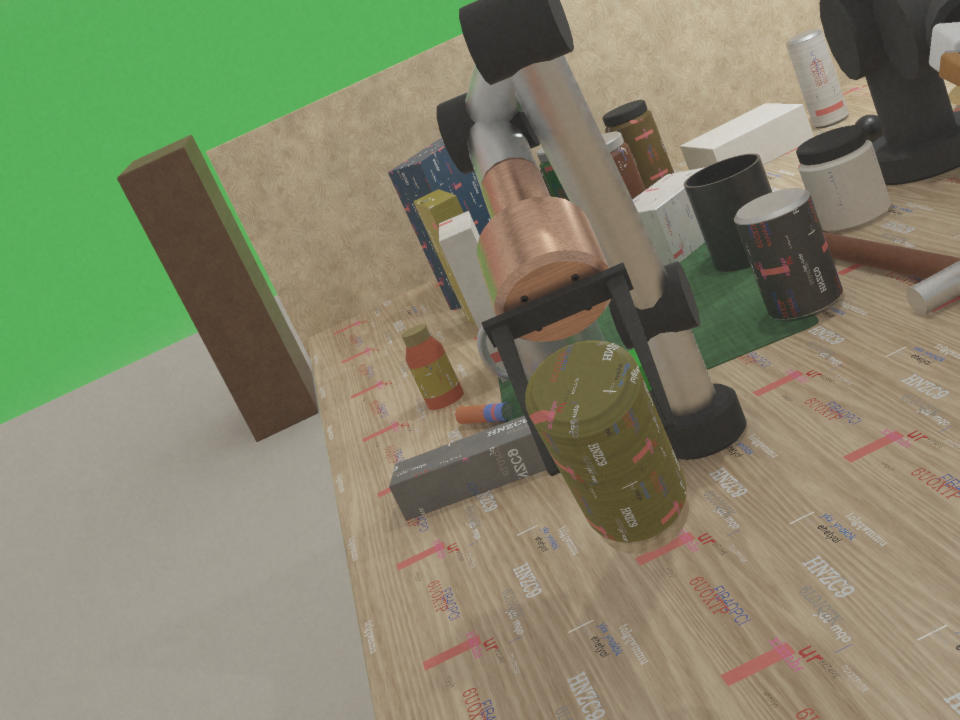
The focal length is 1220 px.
distance from camera to the mug seen at column 725, row 205: 1.3 m
the can seen at column 789, row 254/the jar seen at column 640, row 139 farther from lens: The jar
the jar seen at column 640, row 139 / the mug seen at column 725, row 205 distance: 0.5 m
